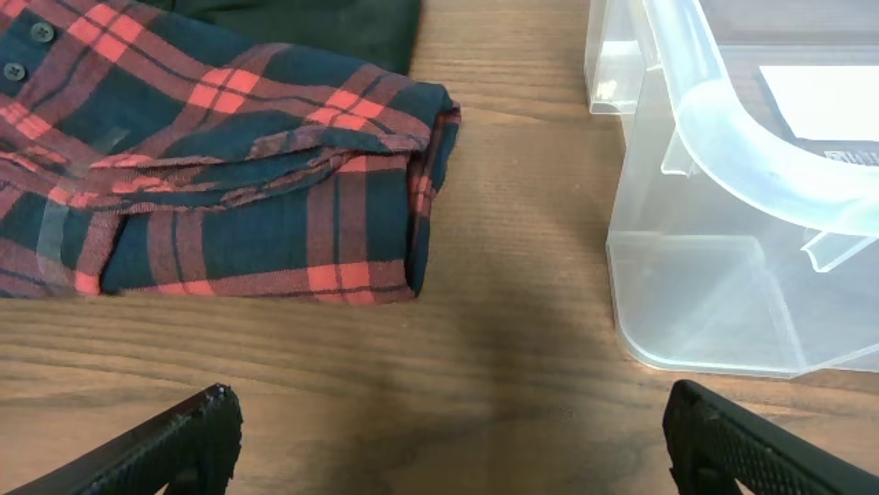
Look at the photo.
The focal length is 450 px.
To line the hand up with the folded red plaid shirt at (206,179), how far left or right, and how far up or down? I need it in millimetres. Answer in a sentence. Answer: Relative to where the gripper currently aims, the folded red plaid shirt at (206,179) lies 114mm to the left and 7mm up.
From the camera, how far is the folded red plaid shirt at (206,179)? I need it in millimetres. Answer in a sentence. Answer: The camera sees the folded red plaid shirt at (206,179) at a depth of 215mm.
